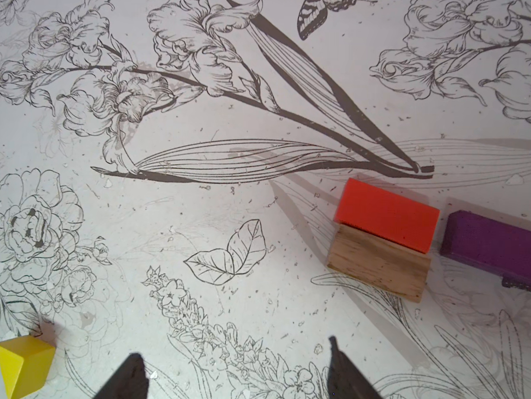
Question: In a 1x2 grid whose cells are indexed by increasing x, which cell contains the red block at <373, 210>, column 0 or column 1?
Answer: column 1

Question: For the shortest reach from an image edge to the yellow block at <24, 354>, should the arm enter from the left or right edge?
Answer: left

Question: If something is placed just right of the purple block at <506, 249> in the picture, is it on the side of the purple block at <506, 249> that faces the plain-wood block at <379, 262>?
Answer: no

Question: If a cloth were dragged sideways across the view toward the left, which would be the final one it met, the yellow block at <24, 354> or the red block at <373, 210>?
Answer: the yellow block

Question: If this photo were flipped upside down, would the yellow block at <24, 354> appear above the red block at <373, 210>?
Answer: yes

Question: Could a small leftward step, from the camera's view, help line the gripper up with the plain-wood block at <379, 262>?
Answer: no

